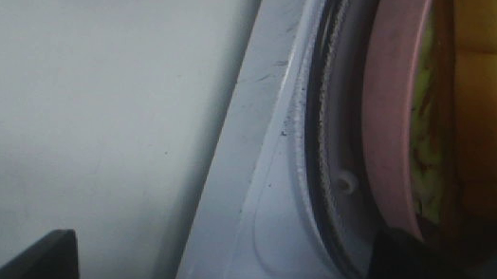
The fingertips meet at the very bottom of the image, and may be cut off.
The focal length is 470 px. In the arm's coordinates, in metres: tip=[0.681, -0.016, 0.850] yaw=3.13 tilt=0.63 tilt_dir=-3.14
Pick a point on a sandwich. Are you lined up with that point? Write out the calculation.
Sandwich: pixel (481, 83)
Going straight down, the gripper lands at: (79, 148)
Offset right in the picture ≈ 0.148 m
Offset up in the picture ≈ 0.025 m
Picture right, in the arm's axes = (cos(yaw), sin(yaw)) = (cos(3.13), sin(3.13)) = (-1.000, 0.012)
Picture up, in the arm's axes = (-sin(yaw), cos(yaw)) = (-0.012, -1.000)
Move = offset right × picture right + offset up × picture up = 0.148 × (-1.000, 0.012) + 0.025 × (-0.012, -1.000) = (-0.148, -0.023) m
Goal = tip + move = (0.681, -0.016) + (-0.148, -0.023) = (0.533, -0.039) m
Length of the move = √((-0.148)² + (-0.023)²) = 0.150 m
Lined up (within 0.02 m)? 0.150 ≥ 0.02, so no
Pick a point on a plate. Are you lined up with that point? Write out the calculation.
Plate: pixel (395, 101)
Going straight down, the gripper lands at: (79, 148)
Offset right in the picture ≈ 0.103 m
Offset up in the picture ≈ 0.021 m
Picture right, in the arm's axes = (cos(yaw), sin(yaw)) = (cos(3.13), sin(3.13)) = (-1.000, 0.012)
Picture up, in the arm's axes = (-sin(yaw), cos(yaw)) = (-0.012, -1.000)
Move = offset right × picture right + offset up × picture up = 0.103 × (-1.000, 0.012) + 0.021 × (-0.012, -1.000) = (-0.103, -0.020) m
Goal = tip + move = (0.681, -0.016) + (-0.103, -0.020) = (0.578, -0.036) m
Length of the move = √((-0.103)² + (-0.020)²) = 0.105 m
Lined up (within 0.02 m)? 0.105 ≥ 0.02, so no
